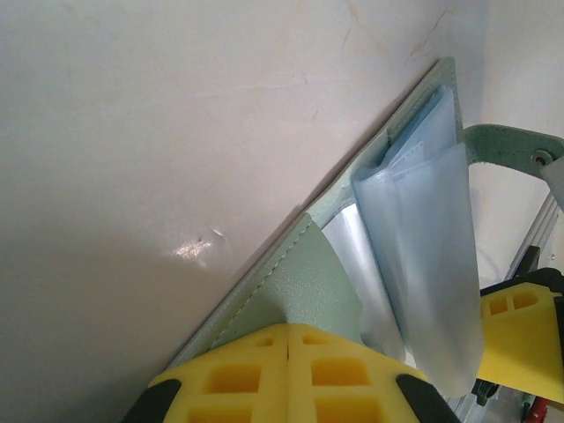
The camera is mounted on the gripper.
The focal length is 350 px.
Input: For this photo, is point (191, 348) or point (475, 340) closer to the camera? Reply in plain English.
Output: Point (191, 348), I think.
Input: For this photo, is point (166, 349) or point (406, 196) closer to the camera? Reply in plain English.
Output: Point (166, 349), I think.
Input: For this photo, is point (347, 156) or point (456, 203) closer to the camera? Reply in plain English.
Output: Point (347, 156), I think.
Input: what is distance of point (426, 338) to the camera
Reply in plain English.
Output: It's 13.6 centimetres away.
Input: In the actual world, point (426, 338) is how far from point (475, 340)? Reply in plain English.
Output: 3.7 centimetres
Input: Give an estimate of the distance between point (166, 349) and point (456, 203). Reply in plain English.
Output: Looks like 11.1 centimetres.
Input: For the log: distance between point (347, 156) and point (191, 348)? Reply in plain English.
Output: The distance is about 6.0 centimetres.
